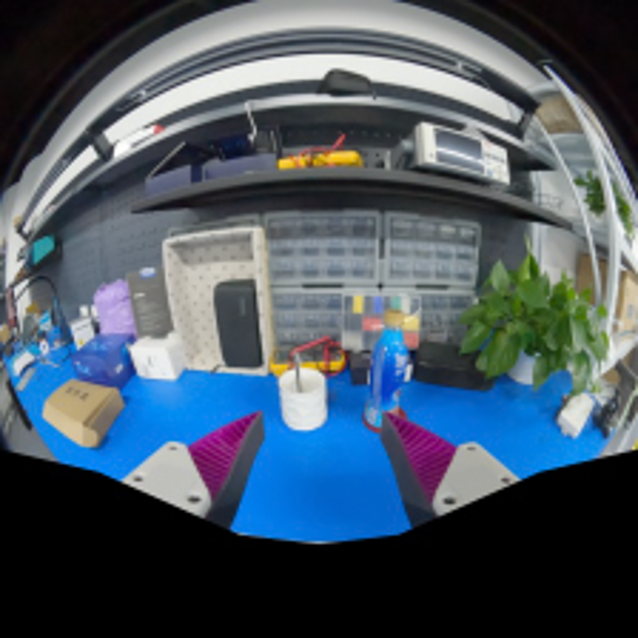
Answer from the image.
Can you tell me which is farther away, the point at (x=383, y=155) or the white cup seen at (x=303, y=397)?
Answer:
the point at (x=383, y=155)
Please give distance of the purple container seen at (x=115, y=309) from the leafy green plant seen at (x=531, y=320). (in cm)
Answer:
approx. 111 centimeters
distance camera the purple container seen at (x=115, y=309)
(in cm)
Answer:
approx. 56 centimeters
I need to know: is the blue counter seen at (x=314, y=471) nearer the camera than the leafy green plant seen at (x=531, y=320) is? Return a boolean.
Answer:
true
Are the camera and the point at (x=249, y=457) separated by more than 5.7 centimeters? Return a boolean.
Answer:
true
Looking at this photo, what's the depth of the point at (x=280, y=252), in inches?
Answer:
approx. 23 inches
